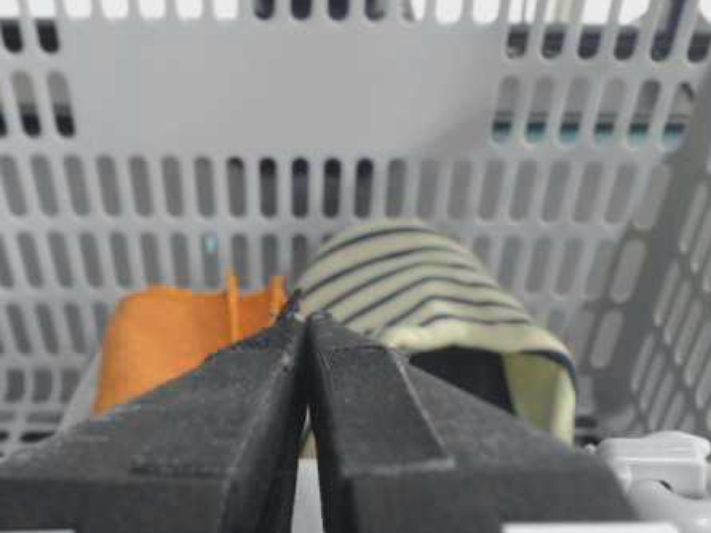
How far would I have to move to get from the point at (329, 114) to the point at (256, 115) in a straight line? Report lengths in metres.

~0.031 metres

depth from camera for the point at (421, 130)
Report lengths in metres.

~0.437 metres

distance from camera to the point at (286, 64)? Report lengths in metres.

~0.413 metres

Could you estimate how far the point at (256, 115) is from the camera? Report lengths in metres.

~0.428 metres

